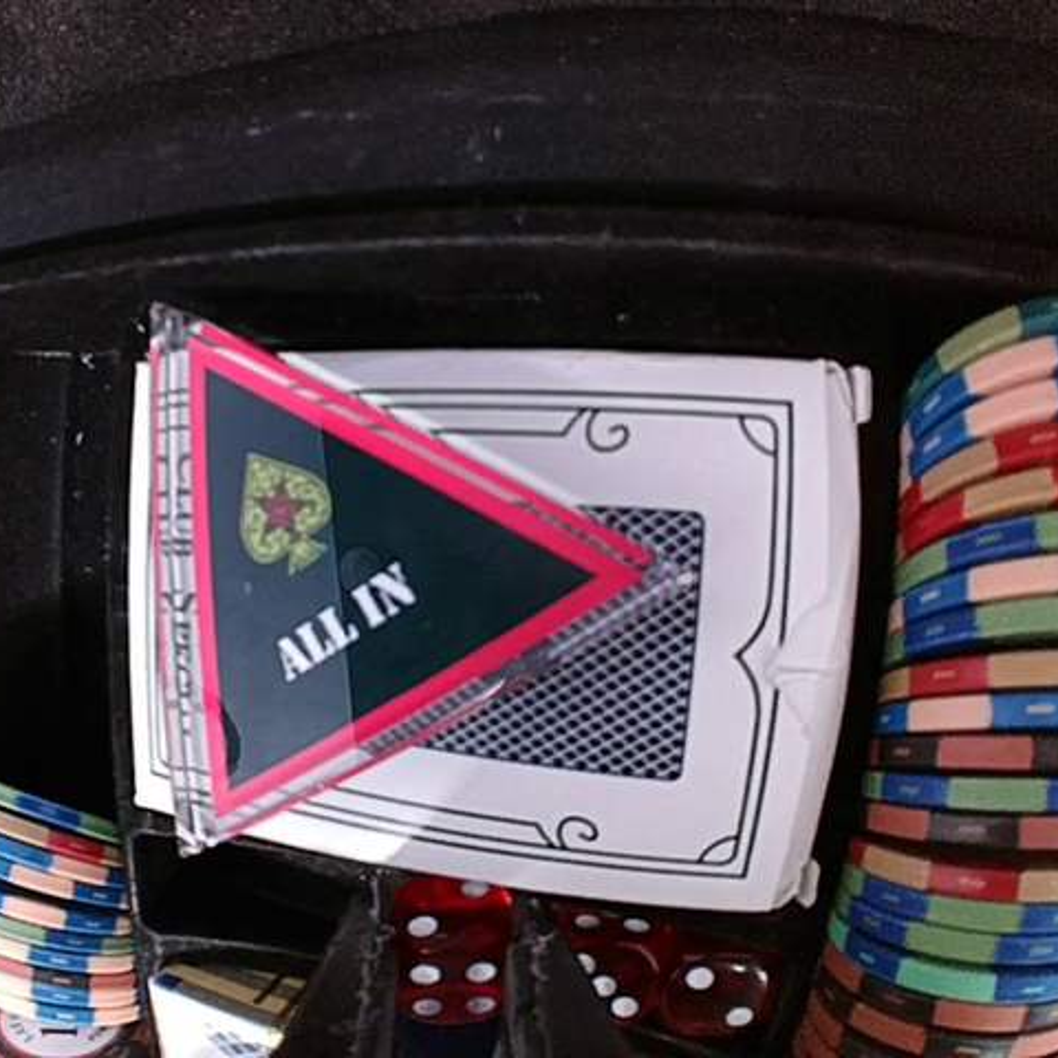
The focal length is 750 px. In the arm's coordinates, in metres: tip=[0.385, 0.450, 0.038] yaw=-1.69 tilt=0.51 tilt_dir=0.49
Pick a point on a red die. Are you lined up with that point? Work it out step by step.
Red die: at (452, 924)
Going straight down, the gripper lands at: (452, 924)
Error right in the picture ≈ 0.003 m
Error up in the picture ≈ 0.004 m
Picture right, in the arm's axes = (cos(yaw), sin(yaw)) = (cos(-1.69), sin(-1.69)) = (-0.119, -0.993)
Picture up, in the arm's axes = (-sin(yaw), cos(yaw)) = (0.993, -0.119)
Move = error right × picture right + error up × picture up = 0.003 × (-0.119, -0.993) + 0.004 × (0.993, -0.119) = (0.004, -0.003) m
New position = tip + move = (0.385, 0.450) + (0.004, -0.003) = (0.389, 0.447) m
Distance to move = √(0.004² + (-0.003)²) = 0.005 m
Lined up (within 0.02 m)? 0.005 < 0.02, so yes
